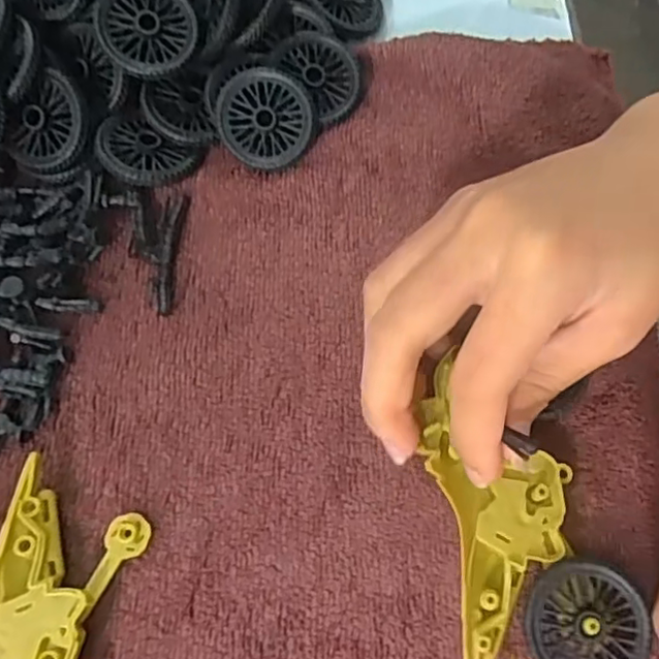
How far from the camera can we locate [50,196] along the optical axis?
0.911 feet

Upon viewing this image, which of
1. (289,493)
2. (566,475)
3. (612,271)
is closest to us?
(612,271)

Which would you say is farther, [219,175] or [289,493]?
[219,175]

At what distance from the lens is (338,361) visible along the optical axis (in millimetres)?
241

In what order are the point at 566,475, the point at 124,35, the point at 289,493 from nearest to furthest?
the point at 566,475 < the point at 289,493 < the point at 124,35

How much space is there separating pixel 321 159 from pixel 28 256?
11.6cm

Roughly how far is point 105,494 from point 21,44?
173 mm

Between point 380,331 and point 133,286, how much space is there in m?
0.124

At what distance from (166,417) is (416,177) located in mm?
132

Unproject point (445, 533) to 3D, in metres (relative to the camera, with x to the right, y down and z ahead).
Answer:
(0.040, 0.069, 0.213)

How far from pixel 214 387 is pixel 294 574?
0.239ft

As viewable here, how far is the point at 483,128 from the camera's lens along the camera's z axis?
24.8cm

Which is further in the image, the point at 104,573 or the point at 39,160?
the point at 39,160

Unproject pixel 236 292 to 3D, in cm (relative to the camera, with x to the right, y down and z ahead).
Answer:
(-3.4, -1.4, 25.8)

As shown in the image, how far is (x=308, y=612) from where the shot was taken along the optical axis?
21.3 cm

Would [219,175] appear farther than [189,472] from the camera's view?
Yes

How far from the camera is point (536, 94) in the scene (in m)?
0.250

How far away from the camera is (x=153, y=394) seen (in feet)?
0.812

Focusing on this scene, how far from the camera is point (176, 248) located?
26.7 cm

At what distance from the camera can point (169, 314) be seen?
0.849 ft

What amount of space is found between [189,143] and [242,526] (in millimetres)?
152

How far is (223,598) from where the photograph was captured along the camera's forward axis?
21.9cm

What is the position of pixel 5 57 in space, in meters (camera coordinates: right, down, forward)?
(-0.120, -0.103, 0.269)
